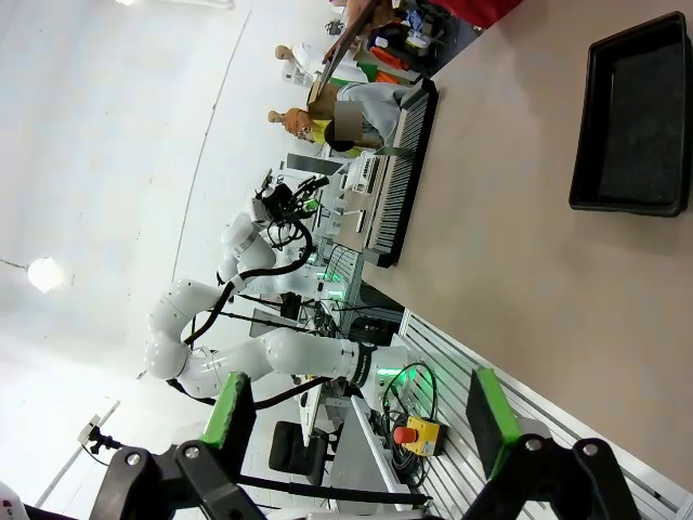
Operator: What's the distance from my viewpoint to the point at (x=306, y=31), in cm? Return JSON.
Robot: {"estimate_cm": 493.1}
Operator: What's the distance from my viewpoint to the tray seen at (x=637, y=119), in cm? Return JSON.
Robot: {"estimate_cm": 27.0}
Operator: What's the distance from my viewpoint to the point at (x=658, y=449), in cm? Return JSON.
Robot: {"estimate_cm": 19.7}
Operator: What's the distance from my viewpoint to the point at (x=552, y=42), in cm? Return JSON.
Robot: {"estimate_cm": 42.7}
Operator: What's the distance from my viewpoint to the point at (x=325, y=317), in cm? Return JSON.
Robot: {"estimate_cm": 238.1}
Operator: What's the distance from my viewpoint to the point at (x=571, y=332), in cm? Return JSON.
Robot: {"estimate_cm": 33.2}
